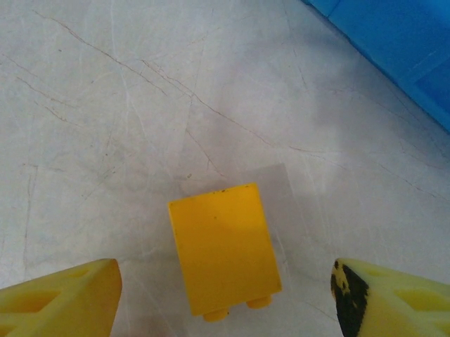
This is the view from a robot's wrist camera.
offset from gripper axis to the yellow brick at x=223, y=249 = 0.1 centimeters left and 0.8 centimeters up.
